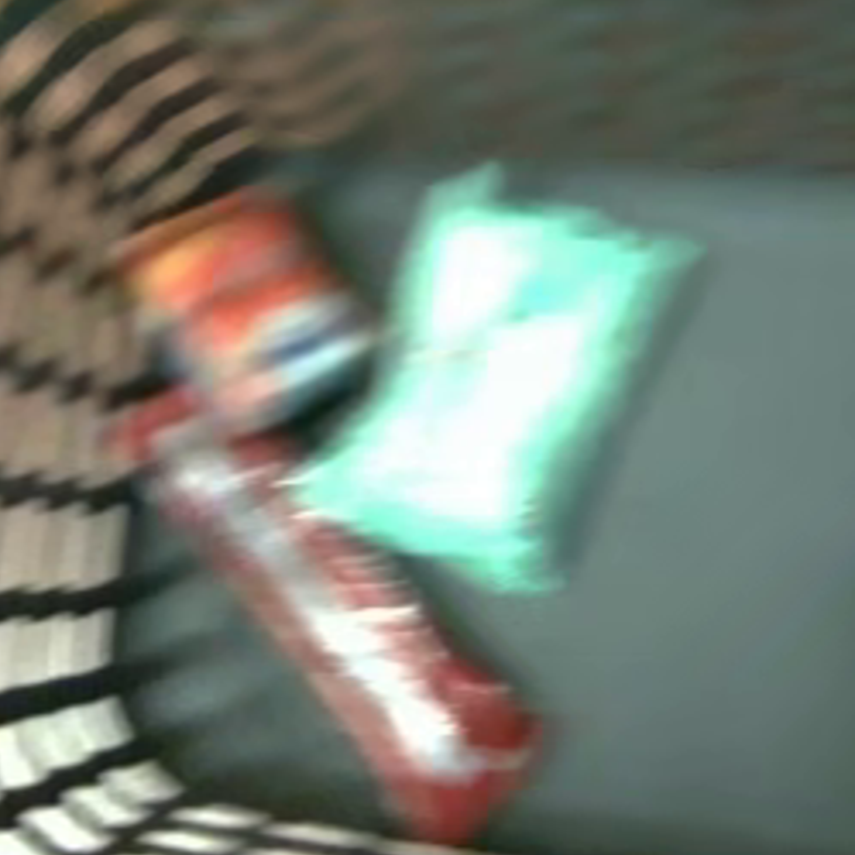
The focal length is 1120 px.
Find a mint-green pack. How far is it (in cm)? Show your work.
Pixel: (537, 283)
Endpoints: (419, 555), (564, 206)
Span in pixels = √((564 - 419)² + (555 - 206)²) = 378 px
Actual span ≈ 12.9 cm
Distance = focal length × actual span / span in pixels = 1120 × 12.9 / 378 = 38.2 cm
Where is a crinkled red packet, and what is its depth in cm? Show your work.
Pixel: (444, 733)
Endpoints: (181, 393), (496, 806)
Span in pixels = √((496 - 181)² + (806 - 393)²) = 519 px
Actual span ≈ 17.0 cm
Distance = focal length × actual span / span in pixels = 1120 × 17.0 / 519 = 36.7 cm
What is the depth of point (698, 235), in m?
0.38
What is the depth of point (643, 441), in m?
0.38
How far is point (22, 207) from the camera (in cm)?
31.3
